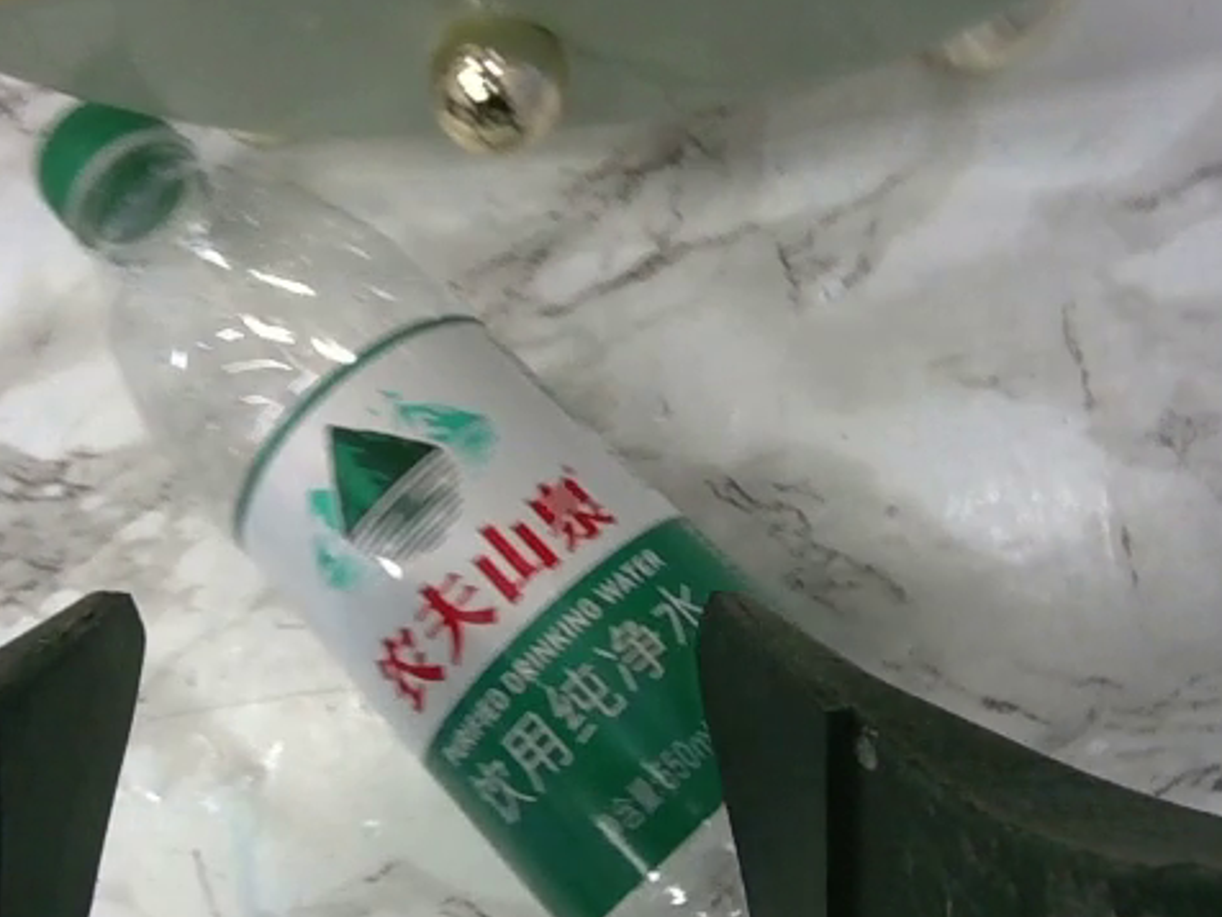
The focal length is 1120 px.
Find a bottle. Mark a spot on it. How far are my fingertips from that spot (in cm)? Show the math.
Where the fingertips would meet: pixel (411, 612), depth ≈ 14.9 cm
Bottle: pixel (481, 558), depth ≈ 16.5 cm
Forward = object depth − fingertip depth = 16.5 − 14.9 = 1.6 cm
Right of the fingertips ≈ 1.0 cm
Down from the fingertips ≈ -0.6 cm
Total distance = √(forward² + right² + down²) = √(1.6² + 1.0² + (-0.6)²) = 2.0 cm
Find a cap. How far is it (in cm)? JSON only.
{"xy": [116, 157], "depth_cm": 22.9}
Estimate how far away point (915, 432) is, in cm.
21.0
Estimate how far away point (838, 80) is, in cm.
22.2
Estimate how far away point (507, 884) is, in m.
0.23
